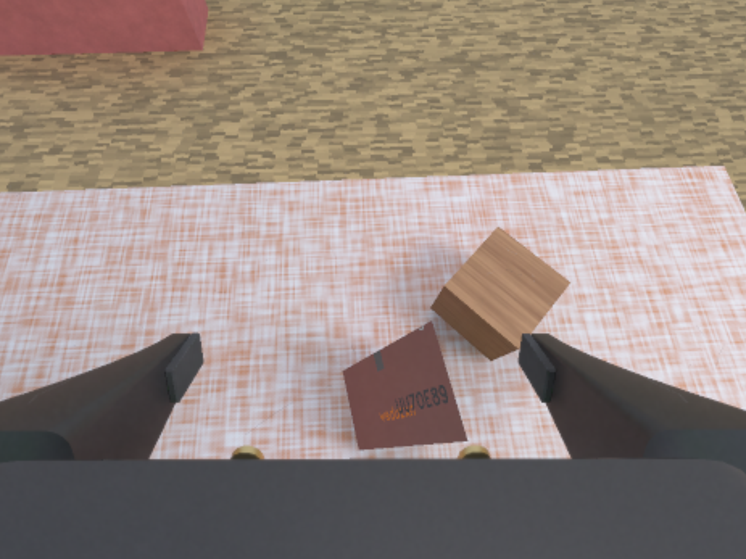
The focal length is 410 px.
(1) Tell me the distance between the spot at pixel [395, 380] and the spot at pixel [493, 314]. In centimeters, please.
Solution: 7.3 cm
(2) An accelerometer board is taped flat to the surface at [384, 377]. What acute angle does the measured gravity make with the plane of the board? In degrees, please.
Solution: 22°
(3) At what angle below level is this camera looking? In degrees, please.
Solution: 72°
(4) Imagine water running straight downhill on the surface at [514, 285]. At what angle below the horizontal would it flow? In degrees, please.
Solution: 0°
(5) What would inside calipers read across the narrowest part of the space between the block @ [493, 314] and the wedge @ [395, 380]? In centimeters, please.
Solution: 3.8 cm
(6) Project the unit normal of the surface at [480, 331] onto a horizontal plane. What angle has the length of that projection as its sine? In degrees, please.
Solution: 90°
